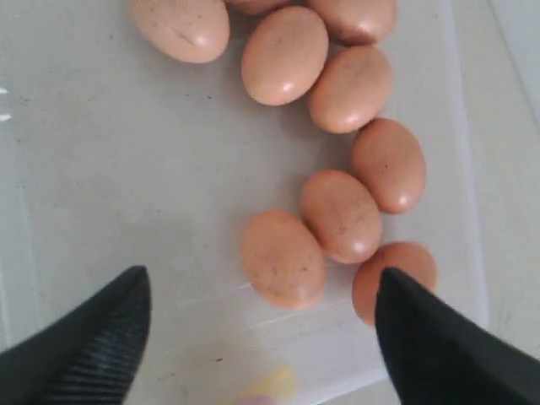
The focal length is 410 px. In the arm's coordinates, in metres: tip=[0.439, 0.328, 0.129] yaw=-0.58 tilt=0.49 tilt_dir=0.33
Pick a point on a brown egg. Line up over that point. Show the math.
Brown egg: pixel (283, 265)
Where the gripper would land: (195, 244)
Offset right in the image: about 0.037 m
Offset up in the image: about -0.006 m
Image right, in the arm's axes = (cos(yaw), sin(yaw)) = (cos(-0.58), sin(-0.58)) = (0.836, -0.548)
Image up, in the arm's axes = (-sin(yaw), cos(yaw)) = (0.548, 0.836)
Move = offset right * image right + offset up * image up = 0.037 * (0.836, -0.548) + (-0.006) * (0.548, 0.836) = (0.028, -0.025) m
Goal = tip + move = (0.439, 0.328) + (0.028, -0.025) = (0.467, 0.303) m
Length of the move = sqrt(0.028^2 + (-0.025)^2) = 0.038 m
Lined up to begin with (within 0.02 m)? 0.038 >= 0.02, so no
